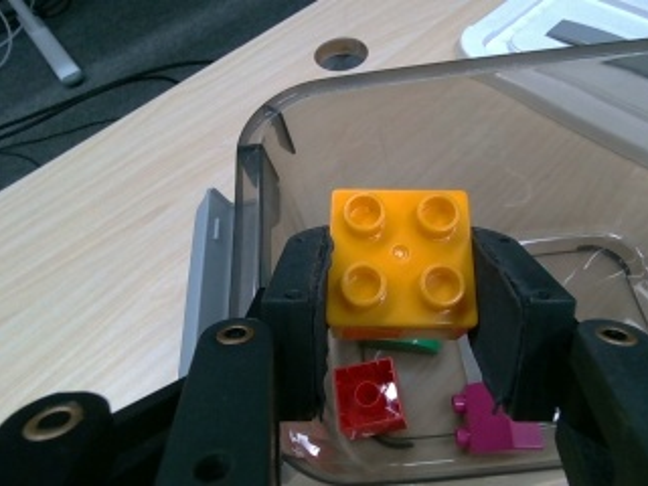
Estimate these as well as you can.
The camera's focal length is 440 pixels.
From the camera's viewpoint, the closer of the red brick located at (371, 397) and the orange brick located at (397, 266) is the orange brick.
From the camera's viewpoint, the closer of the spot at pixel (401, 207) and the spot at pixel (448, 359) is the spot at pixel (401, 207).
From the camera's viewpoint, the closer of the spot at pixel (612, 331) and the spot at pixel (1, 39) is the spot at pixel (612, 331).
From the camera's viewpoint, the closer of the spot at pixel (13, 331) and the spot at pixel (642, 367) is the spot at pixel (642, 367).
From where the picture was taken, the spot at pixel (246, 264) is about 147 mm away.
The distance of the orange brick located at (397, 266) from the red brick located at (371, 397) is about 141 mm.
